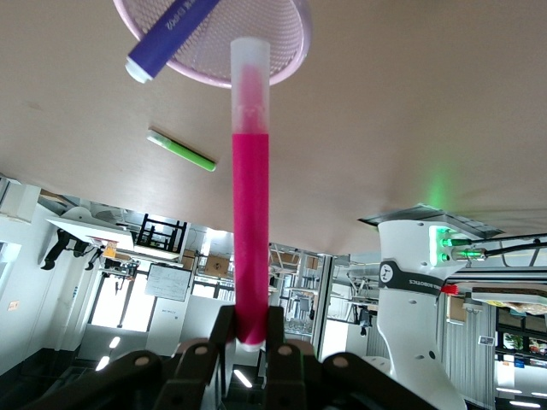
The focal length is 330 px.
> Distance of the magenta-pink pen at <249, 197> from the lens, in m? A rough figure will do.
Around 0.13 metres
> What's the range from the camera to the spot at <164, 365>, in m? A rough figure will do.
Around 0.12 metres
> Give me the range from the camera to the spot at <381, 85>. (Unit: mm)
Around 310 millimetres
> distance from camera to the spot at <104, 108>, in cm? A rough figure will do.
Around 45 centimetres
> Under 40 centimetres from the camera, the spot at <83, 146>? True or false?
False
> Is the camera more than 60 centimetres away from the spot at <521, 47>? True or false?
False
